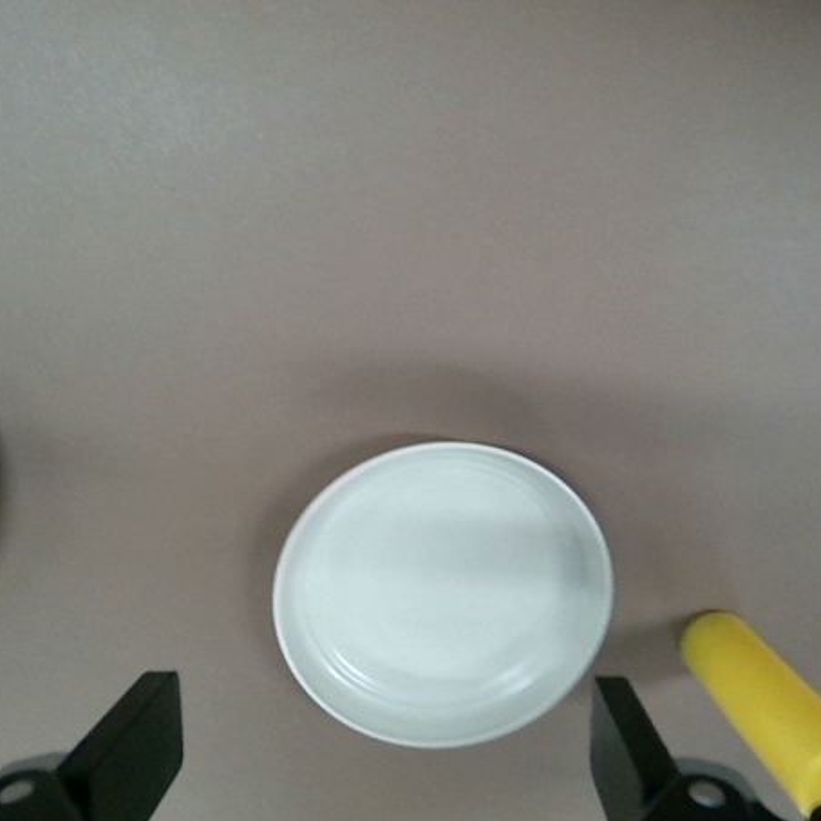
The yellow squeeze bottle near (787, 733) should sit in the middle of the final image. Adding canvas is not allowed, only trimming: which side, right or left? left
Which direction, left or right, do you sweep the yellow squeeze bottle near (787, 733) to get it farther from the gripper, as the camera sees it? right
